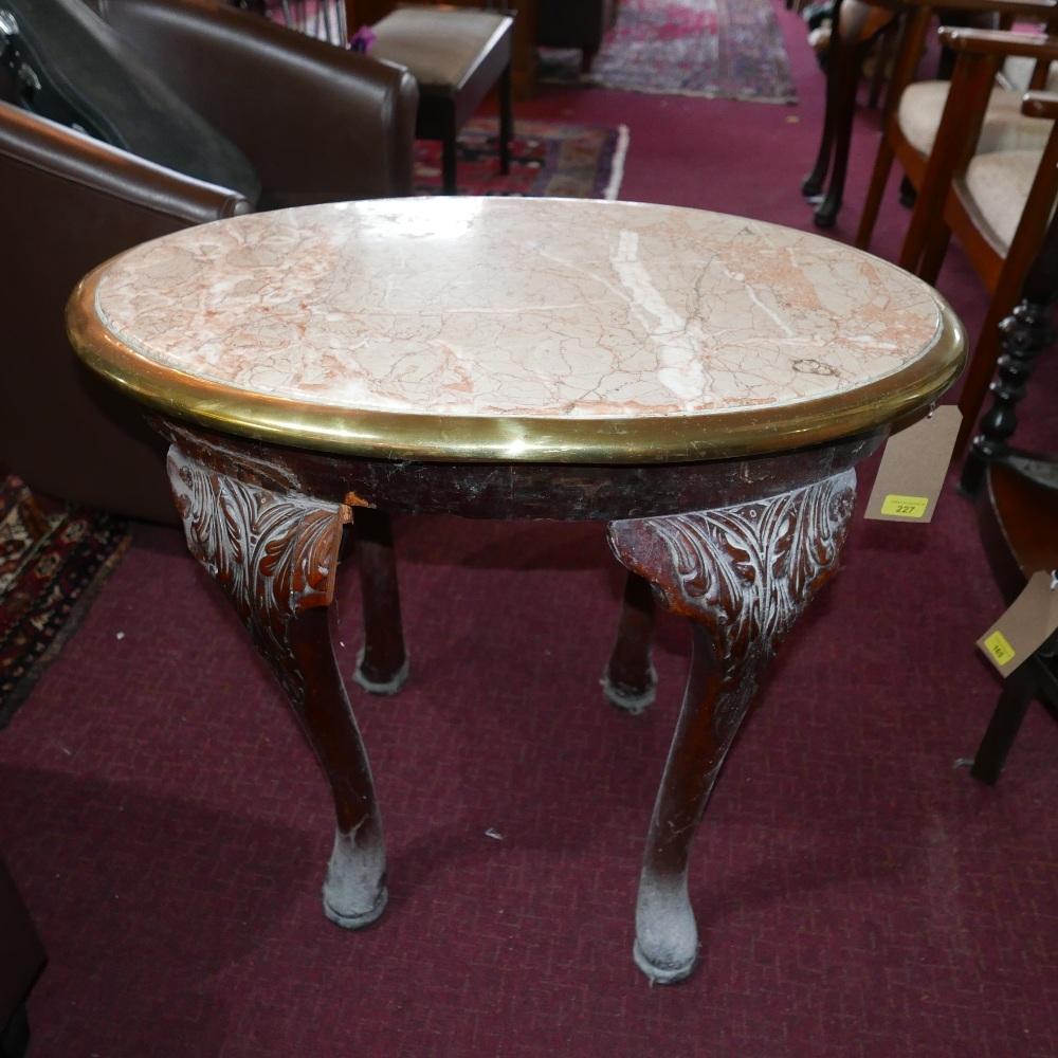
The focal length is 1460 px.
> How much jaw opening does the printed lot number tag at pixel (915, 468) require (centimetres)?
5.1 cm
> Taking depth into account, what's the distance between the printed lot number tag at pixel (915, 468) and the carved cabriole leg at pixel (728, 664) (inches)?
8.1 in
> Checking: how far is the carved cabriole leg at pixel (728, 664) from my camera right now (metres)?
1.087 m
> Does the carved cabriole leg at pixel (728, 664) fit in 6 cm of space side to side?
No
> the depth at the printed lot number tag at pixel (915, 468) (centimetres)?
110.7 cm
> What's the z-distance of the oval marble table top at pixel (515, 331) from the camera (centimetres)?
105.8 cm
